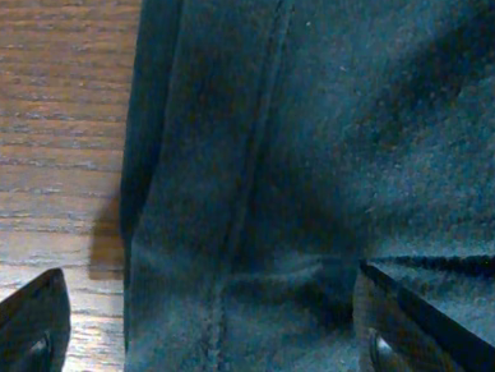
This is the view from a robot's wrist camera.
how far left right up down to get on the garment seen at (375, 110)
Right 38 mm, up 37 mm.
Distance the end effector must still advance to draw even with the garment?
Roughly 17 mm.
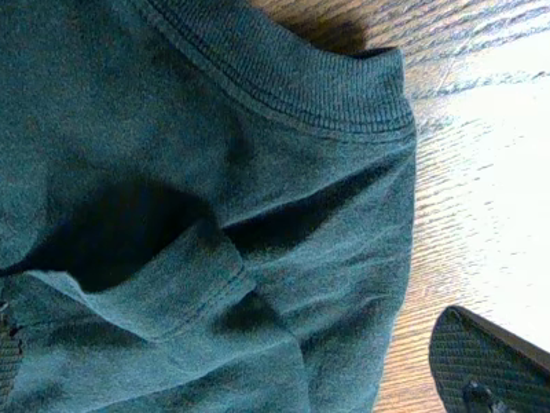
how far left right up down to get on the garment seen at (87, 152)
Left 46 mm, up 13 mm.
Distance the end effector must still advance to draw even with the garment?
Roughly 65 mm.
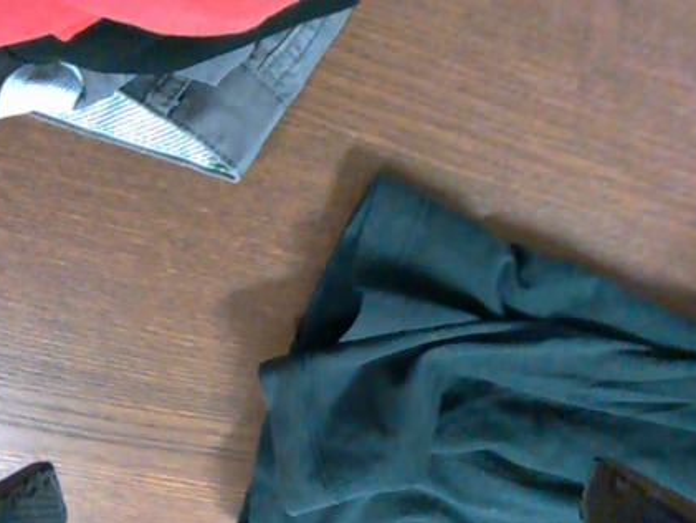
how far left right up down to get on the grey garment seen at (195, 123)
Left 51 mm, up 41 mm.
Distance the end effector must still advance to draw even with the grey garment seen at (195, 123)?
Roughly 149 mm.
